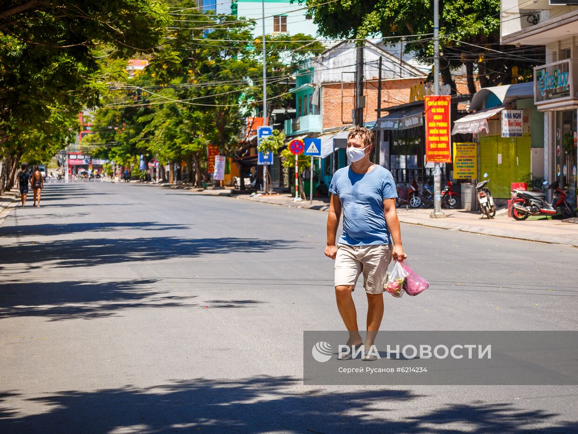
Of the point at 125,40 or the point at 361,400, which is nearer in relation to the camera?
the point at 361,400

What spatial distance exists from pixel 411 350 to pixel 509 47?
104ft

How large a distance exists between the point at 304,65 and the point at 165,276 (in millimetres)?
49019

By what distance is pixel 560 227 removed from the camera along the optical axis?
75.4 feet

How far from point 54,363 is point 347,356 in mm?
2555

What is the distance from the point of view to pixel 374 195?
278 inches

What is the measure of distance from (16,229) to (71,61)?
9262mm

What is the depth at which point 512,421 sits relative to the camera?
5.34 m

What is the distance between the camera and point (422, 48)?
37030 mm

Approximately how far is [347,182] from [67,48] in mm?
11520

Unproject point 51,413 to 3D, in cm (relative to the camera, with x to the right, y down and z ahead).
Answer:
(-162, 134, 577)

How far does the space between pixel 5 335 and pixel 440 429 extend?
5.34 m

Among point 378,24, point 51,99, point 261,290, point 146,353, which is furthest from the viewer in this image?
point 378,24

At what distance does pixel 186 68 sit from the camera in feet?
206

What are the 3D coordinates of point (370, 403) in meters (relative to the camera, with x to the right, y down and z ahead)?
(0.57, 1.29, 5.84)

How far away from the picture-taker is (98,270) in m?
14.7

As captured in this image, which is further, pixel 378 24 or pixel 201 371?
pixel 378 24

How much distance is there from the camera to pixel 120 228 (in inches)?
994

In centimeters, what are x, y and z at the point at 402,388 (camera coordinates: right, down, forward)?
(85, 127, 626)

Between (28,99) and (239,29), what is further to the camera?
(239,29)

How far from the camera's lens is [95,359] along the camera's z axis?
7476 mm

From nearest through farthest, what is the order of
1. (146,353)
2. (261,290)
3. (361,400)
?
(361,400) → (146,353) → (261,290)

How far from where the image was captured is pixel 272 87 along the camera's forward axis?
209 ft
